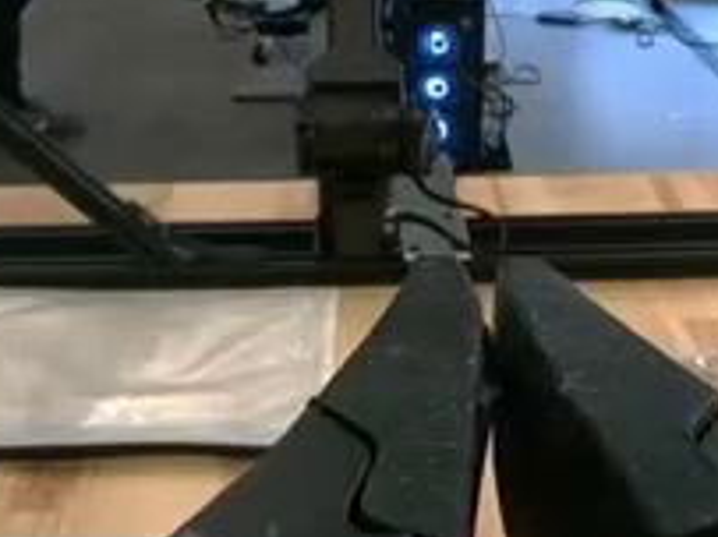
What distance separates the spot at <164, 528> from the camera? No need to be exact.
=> Approximately 0.6 meters
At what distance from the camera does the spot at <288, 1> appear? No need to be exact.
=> Approximately 3.6 meters
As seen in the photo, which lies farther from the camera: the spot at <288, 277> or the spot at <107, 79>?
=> The spot at <107, 79>
